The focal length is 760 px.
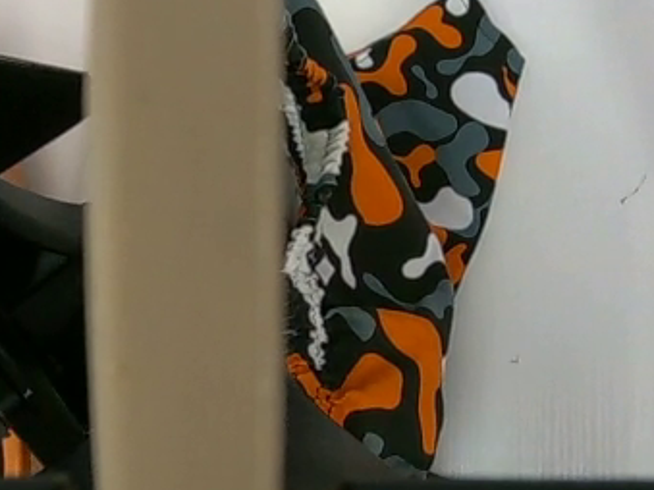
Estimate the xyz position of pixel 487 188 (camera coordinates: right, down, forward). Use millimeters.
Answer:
(100, -36, 500)

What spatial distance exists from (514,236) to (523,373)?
0.086 metres

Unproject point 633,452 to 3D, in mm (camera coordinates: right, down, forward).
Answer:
(180, 123, 470)

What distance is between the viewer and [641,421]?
47.3 cm

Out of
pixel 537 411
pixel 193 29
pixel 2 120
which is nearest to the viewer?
pixel 193 29

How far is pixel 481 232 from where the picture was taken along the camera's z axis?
0.498 meters

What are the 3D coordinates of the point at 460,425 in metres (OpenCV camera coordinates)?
(0.081, 0.112, 0.480)

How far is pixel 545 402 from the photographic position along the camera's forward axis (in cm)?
47.9

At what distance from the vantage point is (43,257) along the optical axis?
13.3cm

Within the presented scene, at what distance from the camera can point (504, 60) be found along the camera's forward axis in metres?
0.519

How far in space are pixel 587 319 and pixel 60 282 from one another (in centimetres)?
40.9

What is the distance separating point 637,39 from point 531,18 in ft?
0.222

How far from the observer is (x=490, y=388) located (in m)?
0.483

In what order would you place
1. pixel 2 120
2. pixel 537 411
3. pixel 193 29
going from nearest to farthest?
pixel 193 29, pixel 2 120, pixel 537 411

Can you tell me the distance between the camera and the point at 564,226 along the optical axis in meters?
0.499

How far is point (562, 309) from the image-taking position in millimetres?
489

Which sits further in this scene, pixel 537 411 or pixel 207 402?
pixel 537 411

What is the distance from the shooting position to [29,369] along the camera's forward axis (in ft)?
0.450

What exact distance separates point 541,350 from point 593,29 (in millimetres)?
214

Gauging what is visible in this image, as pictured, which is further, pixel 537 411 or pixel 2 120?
pixel 537 411

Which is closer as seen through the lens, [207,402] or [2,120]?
[207,402]

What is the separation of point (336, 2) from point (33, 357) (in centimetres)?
45.1

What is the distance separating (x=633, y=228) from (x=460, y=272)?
0.110 metres
